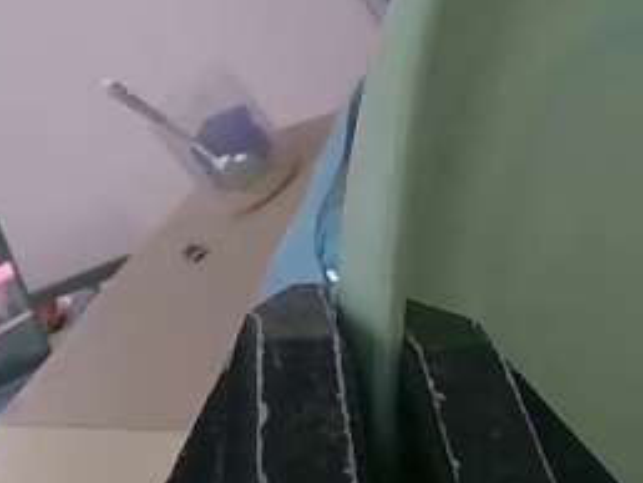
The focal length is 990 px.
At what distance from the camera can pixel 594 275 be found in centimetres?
13.4

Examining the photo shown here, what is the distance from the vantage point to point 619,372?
0.132 m

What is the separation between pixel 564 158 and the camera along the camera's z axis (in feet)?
0.443

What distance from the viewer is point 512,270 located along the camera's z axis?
12.3cm

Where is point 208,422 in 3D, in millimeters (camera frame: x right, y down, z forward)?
(-9, 14, 74)

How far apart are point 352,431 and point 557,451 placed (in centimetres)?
1.4

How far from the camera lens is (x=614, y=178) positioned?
0.141m

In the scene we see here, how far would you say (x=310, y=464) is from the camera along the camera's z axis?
0.218ft

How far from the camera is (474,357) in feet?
0.254

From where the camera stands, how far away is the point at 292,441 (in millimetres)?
68

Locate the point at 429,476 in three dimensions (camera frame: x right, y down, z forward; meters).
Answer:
(0.007, 0.016, 0.070)

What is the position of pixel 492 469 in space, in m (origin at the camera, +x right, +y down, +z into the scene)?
(0.012, 0.016, 0.068)

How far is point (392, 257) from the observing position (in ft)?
0.272

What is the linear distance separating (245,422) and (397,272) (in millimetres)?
20
